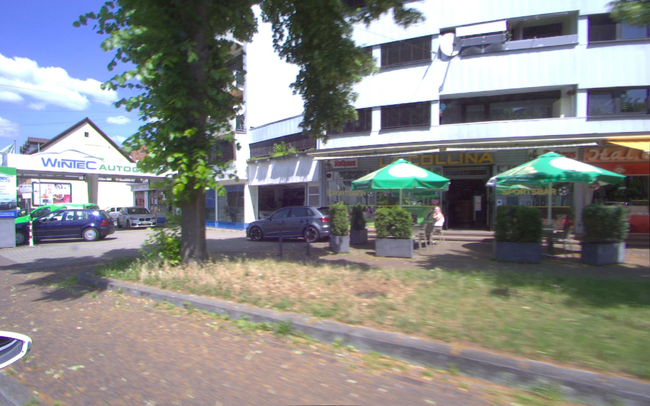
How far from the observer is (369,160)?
15.0 meters

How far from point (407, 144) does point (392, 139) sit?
134cm

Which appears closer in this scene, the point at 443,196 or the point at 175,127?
the point at 175,127

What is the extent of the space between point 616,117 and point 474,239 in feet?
21.6

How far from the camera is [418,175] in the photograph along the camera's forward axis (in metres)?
9.90

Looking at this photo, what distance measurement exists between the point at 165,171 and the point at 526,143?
1199 cm

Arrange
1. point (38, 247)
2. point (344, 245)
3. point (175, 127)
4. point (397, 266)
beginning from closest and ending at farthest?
point (175, 127)
point (397, 266)
point (344, 245)
point (38, 247)

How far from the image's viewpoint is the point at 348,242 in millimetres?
9889

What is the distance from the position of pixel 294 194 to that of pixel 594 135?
23758 mm

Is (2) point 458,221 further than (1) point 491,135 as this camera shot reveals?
Yes

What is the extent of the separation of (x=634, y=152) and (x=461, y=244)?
7048mm

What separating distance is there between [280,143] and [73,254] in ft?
44.8

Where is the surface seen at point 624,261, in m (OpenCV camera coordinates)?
(7.19, 1.20, 7.99)

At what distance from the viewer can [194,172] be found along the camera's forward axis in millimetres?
5390

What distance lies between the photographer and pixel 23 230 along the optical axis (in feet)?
45.6

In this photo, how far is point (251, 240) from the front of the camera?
1459 cm

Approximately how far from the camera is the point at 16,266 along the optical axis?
881 cm

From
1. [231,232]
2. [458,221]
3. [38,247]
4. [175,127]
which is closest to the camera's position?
[175,127]

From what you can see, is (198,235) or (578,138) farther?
(578,138)

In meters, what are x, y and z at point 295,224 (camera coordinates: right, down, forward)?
(-1.21, 0.57, 13.23)

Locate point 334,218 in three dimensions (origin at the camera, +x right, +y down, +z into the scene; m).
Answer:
(0.27, 0.26, 10.00)

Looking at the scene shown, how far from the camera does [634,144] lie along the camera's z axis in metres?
11.0

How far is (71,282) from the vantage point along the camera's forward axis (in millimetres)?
6405
